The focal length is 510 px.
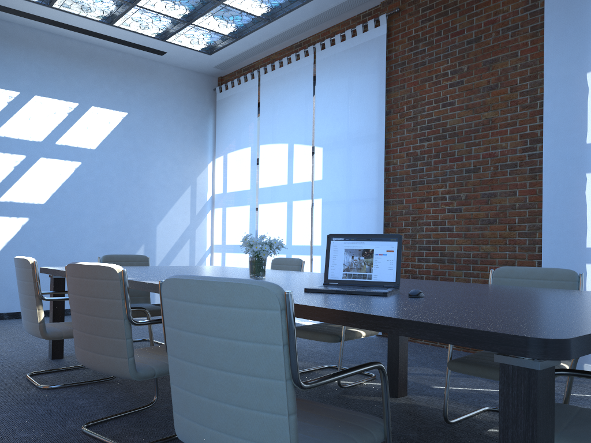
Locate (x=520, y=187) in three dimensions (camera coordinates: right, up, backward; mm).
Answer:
(2109, 512, -4785)

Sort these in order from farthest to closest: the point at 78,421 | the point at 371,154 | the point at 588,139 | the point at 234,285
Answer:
the point at 371,154 → the point at 588,139 → the point at 78,421 → the point at 234,285

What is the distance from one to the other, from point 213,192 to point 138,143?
1.52m

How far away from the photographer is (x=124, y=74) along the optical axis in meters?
7.89

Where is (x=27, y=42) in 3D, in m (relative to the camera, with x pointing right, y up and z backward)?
(-3.68, 2.73, -7.01)

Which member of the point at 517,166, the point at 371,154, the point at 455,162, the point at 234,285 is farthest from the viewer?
the point at 371,154

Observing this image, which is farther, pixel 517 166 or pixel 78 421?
pixel 517 166

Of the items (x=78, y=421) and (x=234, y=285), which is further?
(x=78, y=421)

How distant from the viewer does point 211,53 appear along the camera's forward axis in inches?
311

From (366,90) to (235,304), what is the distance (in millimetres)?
5279

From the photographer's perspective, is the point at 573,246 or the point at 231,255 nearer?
the point at 573,246

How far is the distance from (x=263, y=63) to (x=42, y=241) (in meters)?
4.20

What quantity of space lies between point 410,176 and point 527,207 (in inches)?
55.4

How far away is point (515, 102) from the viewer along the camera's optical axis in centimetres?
484

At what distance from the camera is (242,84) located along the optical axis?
8240 millimetres

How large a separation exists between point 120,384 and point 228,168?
5.28m

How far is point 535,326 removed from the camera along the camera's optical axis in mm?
1377

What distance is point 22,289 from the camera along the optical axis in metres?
3.66

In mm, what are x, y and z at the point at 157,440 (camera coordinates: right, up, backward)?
(-701, -1010, -2592)

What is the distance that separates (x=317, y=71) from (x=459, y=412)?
5020 millimetres

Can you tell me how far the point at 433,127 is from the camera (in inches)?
218

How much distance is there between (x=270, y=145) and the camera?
764 cm

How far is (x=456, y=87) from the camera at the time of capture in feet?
17.5
